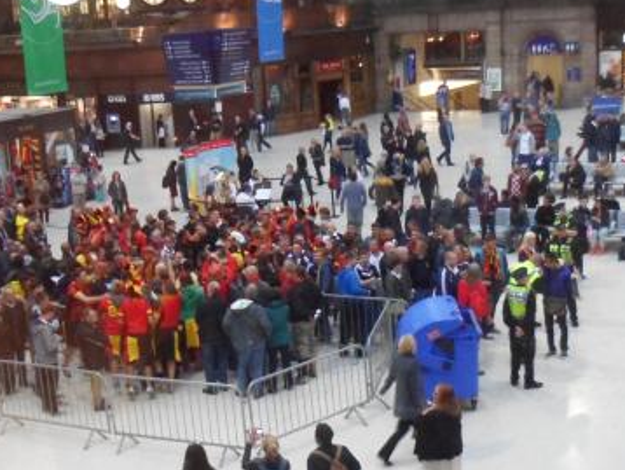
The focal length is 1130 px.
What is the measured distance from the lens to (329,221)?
22.1m

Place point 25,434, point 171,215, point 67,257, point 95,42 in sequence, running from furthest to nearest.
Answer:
point 95,42 → point 171,215 → point 67,257 → point 25,434

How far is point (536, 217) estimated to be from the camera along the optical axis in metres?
18.8

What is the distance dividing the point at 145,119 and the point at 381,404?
2503 centimetres

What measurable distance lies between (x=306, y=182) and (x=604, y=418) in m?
12.7

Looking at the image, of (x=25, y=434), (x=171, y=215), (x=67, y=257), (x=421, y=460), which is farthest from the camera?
(x=171, y=215)

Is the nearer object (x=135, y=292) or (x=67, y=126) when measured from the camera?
(x=135, y=292)

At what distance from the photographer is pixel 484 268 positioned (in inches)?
584

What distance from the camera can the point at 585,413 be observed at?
1207 cm

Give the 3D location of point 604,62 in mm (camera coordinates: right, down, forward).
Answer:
(9561, -5652, 37654)

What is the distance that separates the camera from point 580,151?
24393 mm

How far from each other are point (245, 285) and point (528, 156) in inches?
450

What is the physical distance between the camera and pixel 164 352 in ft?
45.1

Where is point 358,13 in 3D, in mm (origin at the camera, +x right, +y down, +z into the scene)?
(1629, -7913, 40664)

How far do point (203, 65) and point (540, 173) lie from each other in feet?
40.8

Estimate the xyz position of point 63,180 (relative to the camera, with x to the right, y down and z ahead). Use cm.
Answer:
(-610, -133, 2739)

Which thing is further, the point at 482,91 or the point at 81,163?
the point at 482,91

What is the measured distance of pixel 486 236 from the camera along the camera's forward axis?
17.4m

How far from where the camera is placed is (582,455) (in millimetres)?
10972

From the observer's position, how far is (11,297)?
1408 centimetres

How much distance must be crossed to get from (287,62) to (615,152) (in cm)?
1438

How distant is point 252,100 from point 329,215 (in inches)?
624

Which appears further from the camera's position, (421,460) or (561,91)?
(561,91)
